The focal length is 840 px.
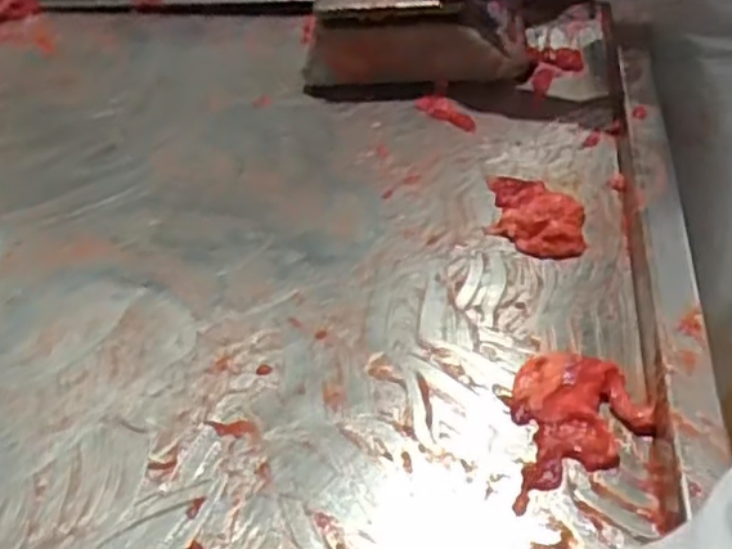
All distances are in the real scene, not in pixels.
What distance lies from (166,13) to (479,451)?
33.77 inches

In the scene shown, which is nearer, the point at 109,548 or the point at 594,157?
the point at 109,548

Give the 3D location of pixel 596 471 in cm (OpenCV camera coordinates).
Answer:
(17.1, 14.6, 62.2)

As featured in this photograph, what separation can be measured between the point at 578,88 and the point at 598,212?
22.6cm

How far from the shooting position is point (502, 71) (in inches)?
39.54

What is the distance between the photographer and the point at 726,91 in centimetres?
99.0

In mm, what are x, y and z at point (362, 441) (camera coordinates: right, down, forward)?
(-3, 132, 669)

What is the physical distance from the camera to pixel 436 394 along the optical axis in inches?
27.16

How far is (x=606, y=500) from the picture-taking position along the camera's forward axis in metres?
0.606

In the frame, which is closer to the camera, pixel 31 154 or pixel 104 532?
pixel 104 532

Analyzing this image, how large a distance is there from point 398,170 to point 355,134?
0.328ft

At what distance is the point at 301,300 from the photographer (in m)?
0.802

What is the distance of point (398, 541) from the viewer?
0.599 metres

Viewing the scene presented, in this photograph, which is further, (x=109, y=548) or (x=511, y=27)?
(x=511, y=27)

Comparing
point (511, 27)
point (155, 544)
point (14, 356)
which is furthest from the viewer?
point (511, 27)

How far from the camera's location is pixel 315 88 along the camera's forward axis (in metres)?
1.043

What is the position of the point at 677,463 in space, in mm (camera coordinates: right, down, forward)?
(220, 134, 591)

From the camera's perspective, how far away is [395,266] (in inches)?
32.02

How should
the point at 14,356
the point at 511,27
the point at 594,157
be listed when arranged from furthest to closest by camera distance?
the point at 511,27 > the point at 594,157 > the point at 14,356

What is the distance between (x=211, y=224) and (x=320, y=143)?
0.166 meters

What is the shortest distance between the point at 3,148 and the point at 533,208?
2.144 ft

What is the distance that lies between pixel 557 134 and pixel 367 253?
271 millimetres

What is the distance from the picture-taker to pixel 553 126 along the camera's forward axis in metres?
0.946
